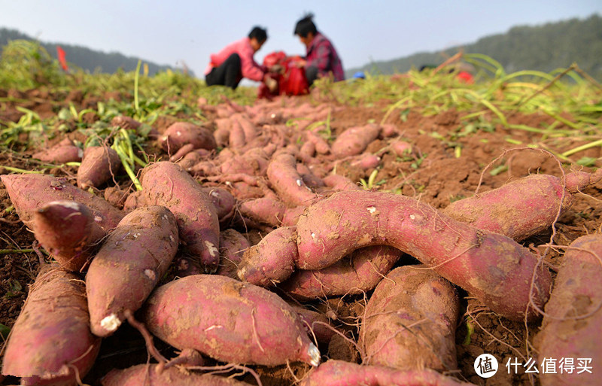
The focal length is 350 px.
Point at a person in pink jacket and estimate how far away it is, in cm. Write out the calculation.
Location: (239, 62)
Edges: (205, 82), (267, 37)
Apparent size = sqrt((267 - 205)^2 + (82 - 37)^2) = 77 px
True size ≈ 92.1 cm
Depth = focal length * true size / apparent size = 350 * 92.1 / 77 = 418.6 cm
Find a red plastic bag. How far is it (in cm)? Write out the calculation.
Location: (285, 79)
Edges: (272, 53), (294, 94)
Apparent size = sqrt((294 - 272)^2 + (94 - 53)^2) = 47 px
True size ≈ 54.9 cm
Depth = focal length * true size / apparent size = 350 * 54.9 / 47 = 408.8 cm
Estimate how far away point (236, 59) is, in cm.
411.9
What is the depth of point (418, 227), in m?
1.366
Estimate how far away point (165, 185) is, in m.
1.526
